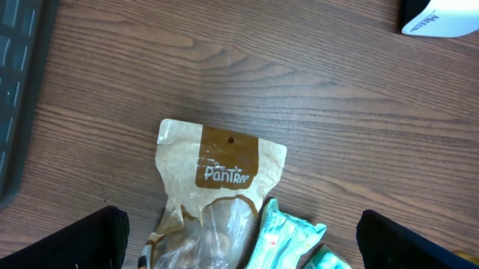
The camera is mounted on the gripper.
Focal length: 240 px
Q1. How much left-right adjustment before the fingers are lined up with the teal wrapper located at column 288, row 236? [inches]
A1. right by 2 inches

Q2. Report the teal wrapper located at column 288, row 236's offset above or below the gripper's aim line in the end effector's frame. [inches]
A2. down by 6 inches

